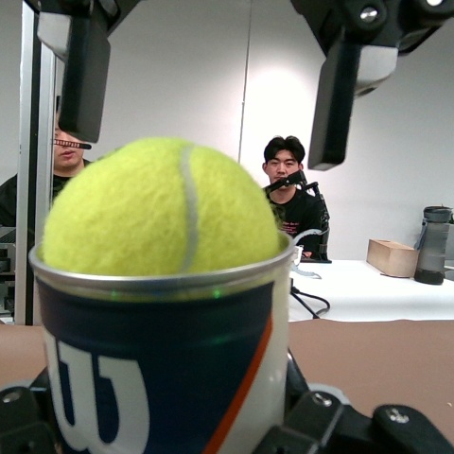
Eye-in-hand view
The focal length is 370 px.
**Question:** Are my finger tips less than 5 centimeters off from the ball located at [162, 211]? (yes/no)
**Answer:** No.

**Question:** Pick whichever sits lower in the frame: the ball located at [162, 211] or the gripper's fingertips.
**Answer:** The gripper's fingertips.

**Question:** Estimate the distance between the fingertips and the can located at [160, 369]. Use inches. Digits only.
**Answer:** 3.5

